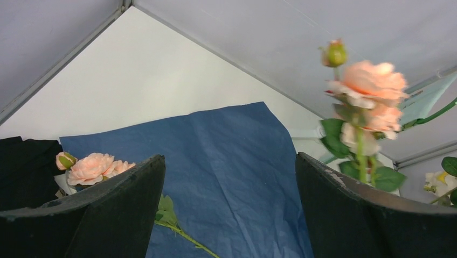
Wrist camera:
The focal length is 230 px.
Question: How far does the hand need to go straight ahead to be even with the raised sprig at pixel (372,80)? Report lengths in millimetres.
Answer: 102 mm ahead.

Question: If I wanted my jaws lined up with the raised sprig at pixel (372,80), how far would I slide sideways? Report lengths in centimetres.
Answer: I'd say 14.2 cm to the right.

